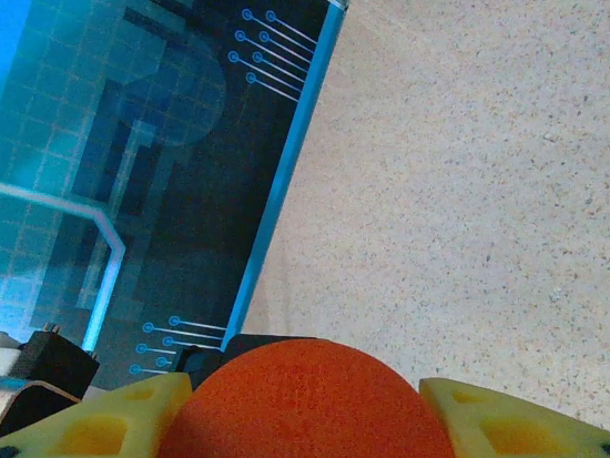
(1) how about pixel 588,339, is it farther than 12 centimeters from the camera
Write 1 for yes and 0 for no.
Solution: 1
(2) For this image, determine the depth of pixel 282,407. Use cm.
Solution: 7.4 centimeters
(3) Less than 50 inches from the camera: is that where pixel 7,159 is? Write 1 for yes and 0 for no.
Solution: 1
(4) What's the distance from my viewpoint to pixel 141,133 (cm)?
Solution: 66.5 centimeters
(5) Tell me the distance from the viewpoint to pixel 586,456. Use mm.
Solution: 59 millimeters
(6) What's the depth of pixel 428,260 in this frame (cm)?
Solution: 41.7 centimeters
